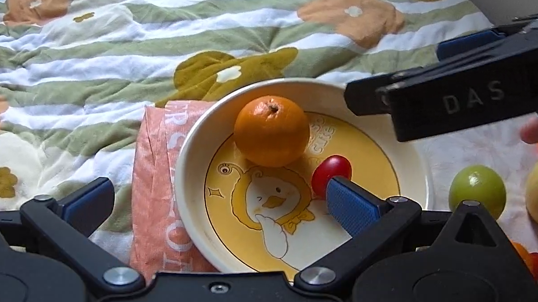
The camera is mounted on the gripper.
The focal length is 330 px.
Keeping the salmon-pink lettered cloth near (163, 244) where it is, which way must the orange near (272, 132) be moved to reach it, right or left? Answer: Left
Measured from the orange near (272, 132), is the salmon-pink lettered cloth near (163, 244) up or down in the camera frame? Answer: Down
With fingers that open to 3.9 in, is the orange near (272, 132) narrow enough for the gripper to close around it? Answer yes or no. Answer: Yes
